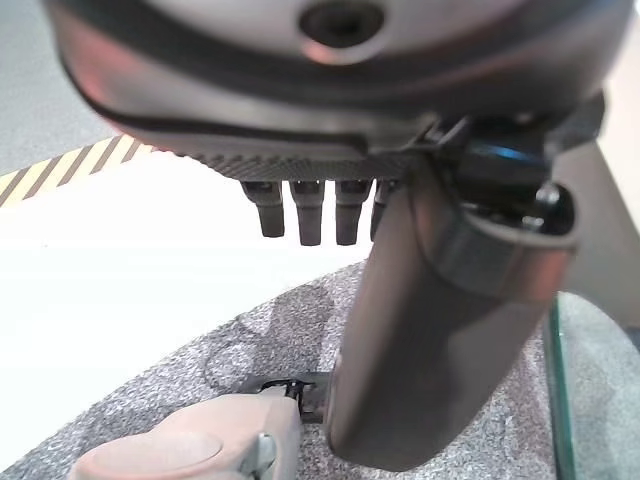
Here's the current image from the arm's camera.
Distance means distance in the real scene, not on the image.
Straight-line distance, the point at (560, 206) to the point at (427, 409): 4.7 cm.
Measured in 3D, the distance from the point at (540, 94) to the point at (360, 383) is 6.2 cm.
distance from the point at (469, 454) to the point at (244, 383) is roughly 35.0 cm
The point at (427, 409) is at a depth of 6.2 cm.
